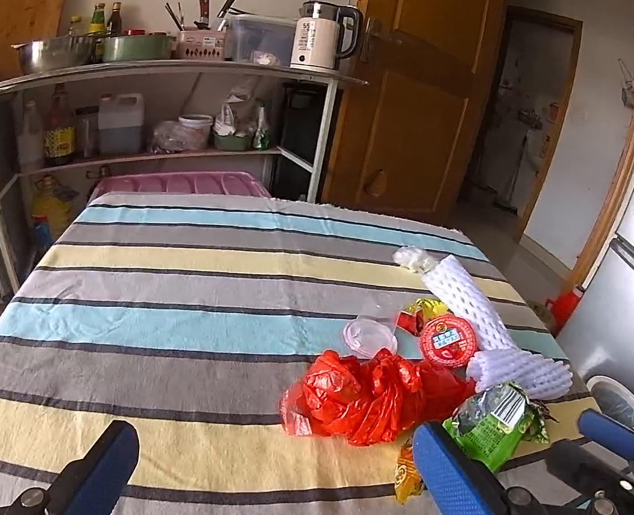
the depth at the spot at (x=490, y=338)? Answer: 25.4 centimeters
The spot at (x=506, y=367) closer than the spot at (x=87, y=294)? Answer yes or no. Answer: yes
what depth is the spot at (x=443, y=142) at Answer: 146.7 centimeters
